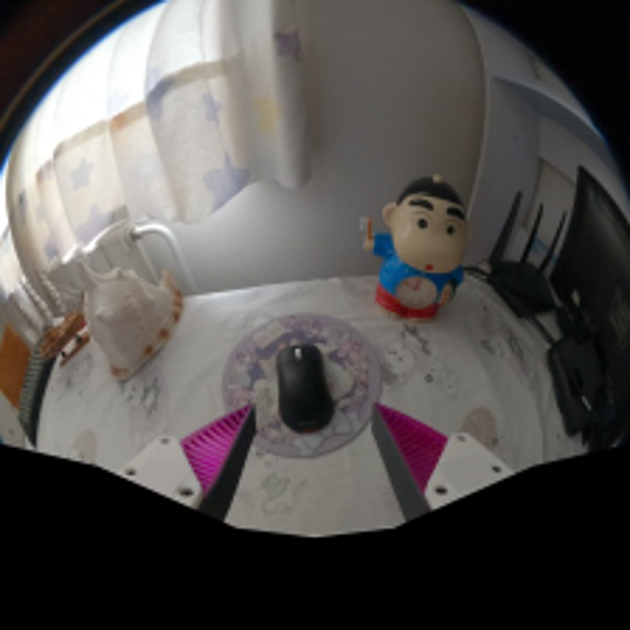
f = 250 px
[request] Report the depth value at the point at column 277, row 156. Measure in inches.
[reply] It's roughly 16.1 inches from the lens.
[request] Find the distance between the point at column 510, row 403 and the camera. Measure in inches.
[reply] 11.0 inches.
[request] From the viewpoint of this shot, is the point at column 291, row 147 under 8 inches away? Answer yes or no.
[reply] no
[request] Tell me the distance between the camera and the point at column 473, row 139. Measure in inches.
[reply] Looks like 15.8 inches.
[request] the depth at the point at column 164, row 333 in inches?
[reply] 14.6 inches, roughly.
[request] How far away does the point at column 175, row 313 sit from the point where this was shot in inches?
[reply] That's 15.8 inches.
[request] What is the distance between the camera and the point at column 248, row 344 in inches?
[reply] I'd estimate 14.5 inches.
